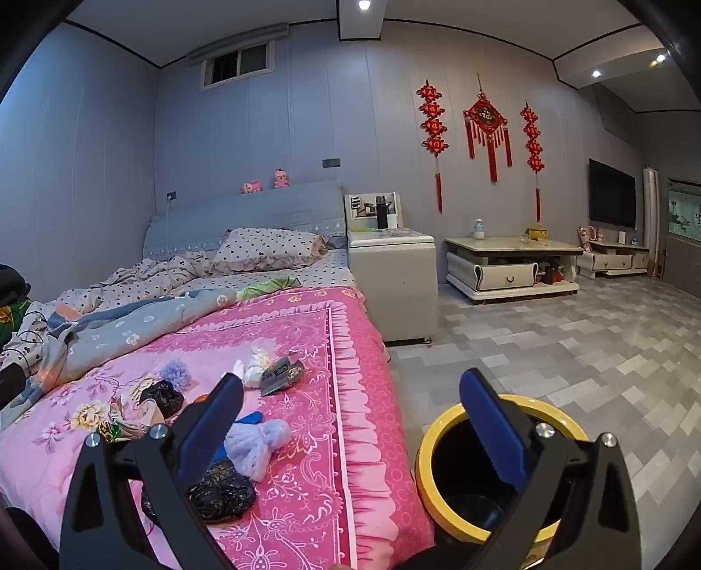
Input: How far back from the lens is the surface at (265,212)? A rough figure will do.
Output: 2.1 m
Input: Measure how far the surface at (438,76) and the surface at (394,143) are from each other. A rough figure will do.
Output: 1.0 m
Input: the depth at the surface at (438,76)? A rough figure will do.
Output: 1.9 m
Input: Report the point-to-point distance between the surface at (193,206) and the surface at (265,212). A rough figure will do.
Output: 0.8 m
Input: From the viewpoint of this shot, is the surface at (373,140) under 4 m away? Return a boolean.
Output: True
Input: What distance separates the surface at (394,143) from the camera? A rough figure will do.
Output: 2.2 m
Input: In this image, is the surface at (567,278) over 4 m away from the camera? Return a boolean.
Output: False
